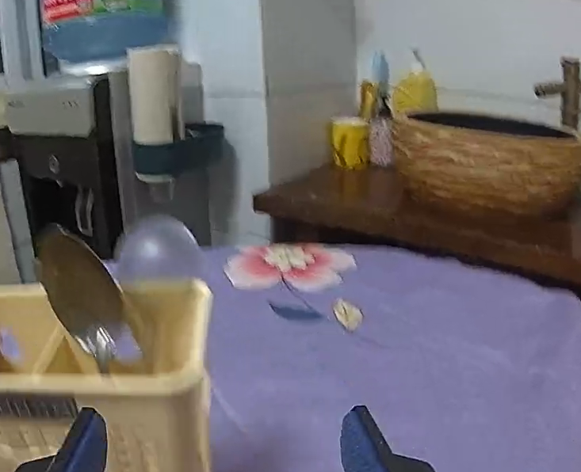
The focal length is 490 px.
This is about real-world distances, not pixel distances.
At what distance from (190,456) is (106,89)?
0.752 meters

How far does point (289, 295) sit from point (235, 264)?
95mm

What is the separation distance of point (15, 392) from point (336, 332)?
0.341 metres

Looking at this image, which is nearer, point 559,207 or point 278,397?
point 278,397

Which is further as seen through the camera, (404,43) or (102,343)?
(404,43)

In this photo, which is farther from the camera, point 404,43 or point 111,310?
point 404,43

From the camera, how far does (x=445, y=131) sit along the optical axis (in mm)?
721

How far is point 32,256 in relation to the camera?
1033 millimetres

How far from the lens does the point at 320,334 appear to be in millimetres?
444

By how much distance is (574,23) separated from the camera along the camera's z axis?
879 mm

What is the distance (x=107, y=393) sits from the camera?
0.136 m

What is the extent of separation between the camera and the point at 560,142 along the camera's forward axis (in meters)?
0.680

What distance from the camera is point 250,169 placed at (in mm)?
985

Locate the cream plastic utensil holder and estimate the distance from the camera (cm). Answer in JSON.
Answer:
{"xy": [150, 464], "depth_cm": 15.2}

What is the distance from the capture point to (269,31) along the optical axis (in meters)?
0.891

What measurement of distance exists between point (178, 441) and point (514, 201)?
27.58 inches

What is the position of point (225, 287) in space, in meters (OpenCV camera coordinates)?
(-0.071, 0.056, 0.527)

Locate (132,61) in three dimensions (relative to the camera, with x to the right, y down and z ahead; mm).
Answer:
(-256, -302, 759)
